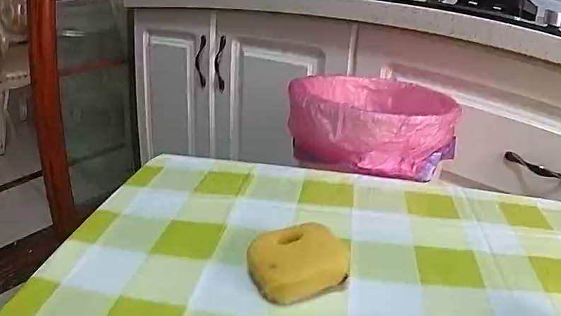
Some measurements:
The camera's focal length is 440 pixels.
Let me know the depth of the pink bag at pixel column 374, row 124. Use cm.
51.2
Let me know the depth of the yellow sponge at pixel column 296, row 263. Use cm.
30.7
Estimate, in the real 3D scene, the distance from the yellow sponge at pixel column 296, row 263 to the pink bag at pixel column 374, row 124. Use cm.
25.9
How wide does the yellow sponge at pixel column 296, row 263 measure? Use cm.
7.5
